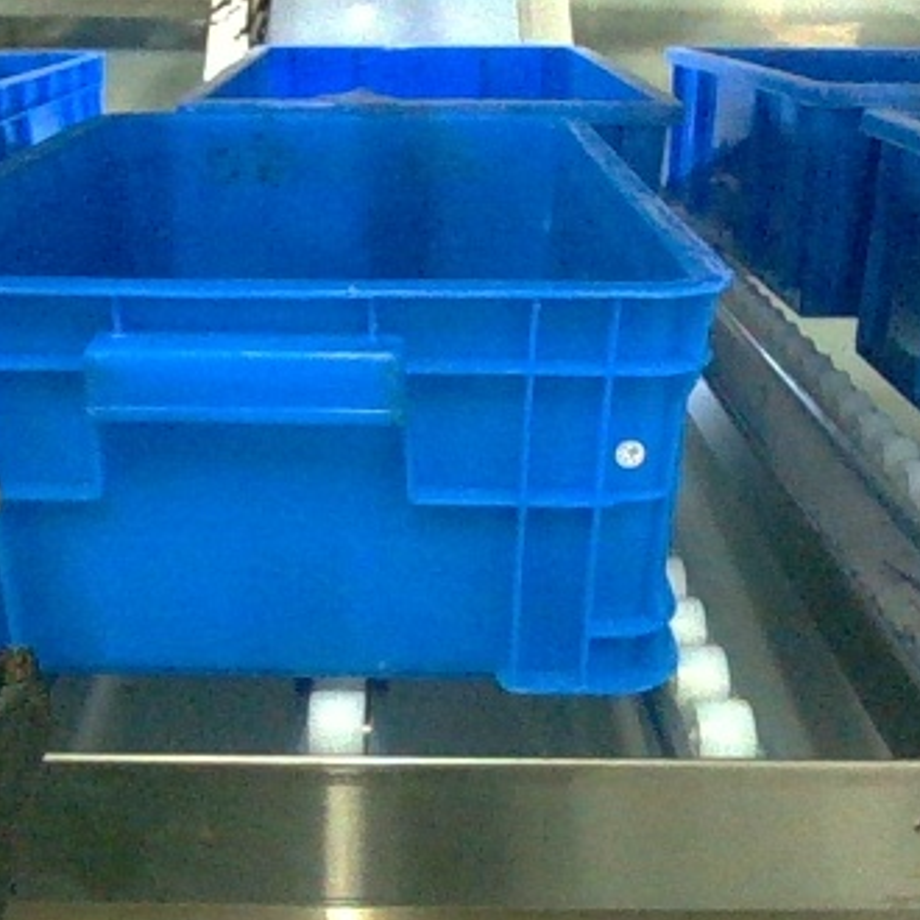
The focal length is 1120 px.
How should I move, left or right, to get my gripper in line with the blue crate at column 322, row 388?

left

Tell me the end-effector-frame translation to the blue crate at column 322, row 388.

3.6 cm left; 9.4 cm down; 24.2 cm forward

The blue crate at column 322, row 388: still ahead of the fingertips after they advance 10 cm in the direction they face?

yes

